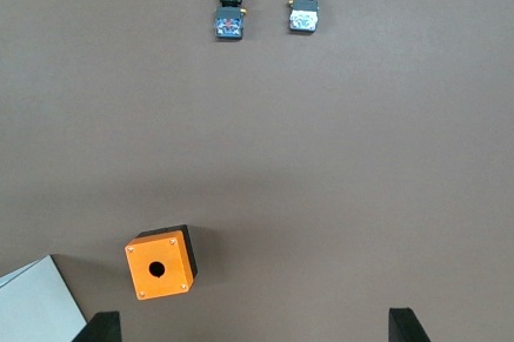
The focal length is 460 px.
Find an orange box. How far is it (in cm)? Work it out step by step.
Location: (160, 255)
Opposite edges: (130, 270), (193, 255)
Apparent size = √((193 − 130)² + (270 − 255)²) = 65 px
Actual size ≈ 8.5 cm
Depth = focal length × actual size / apparent size = 460 × 8.5 / 65 = 60.2 cm
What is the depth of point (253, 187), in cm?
65.4
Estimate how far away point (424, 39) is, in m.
0.62
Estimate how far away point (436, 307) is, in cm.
67.6
